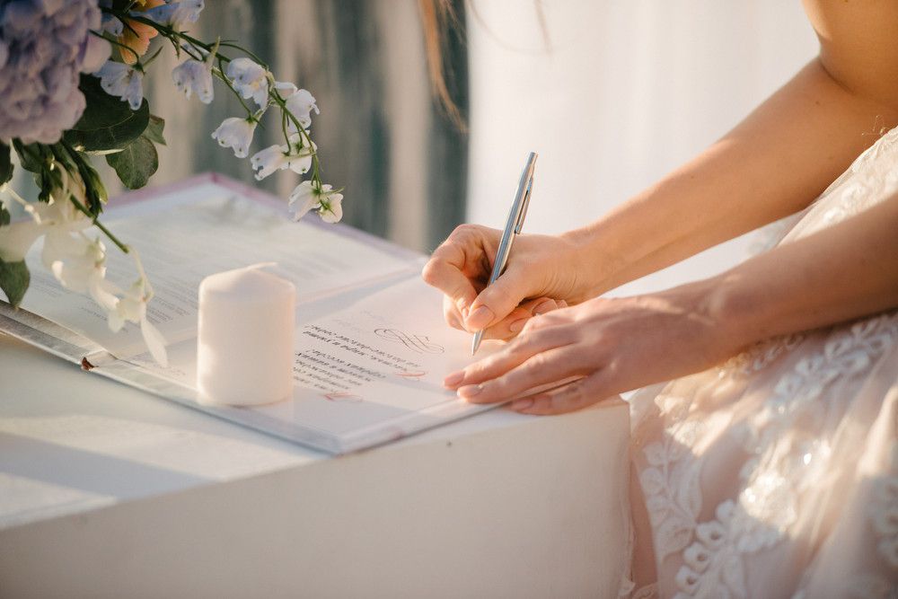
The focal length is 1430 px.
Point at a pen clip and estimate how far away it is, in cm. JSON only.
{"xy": [526, 191], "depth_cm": 97.3}
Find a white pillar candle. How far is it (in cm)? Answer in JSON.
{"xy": [245, 339], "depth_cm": 82.5}
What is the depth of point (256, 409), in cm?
83.7
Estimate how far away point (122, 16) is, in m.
0.810
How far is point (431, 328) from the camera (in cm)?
99.5
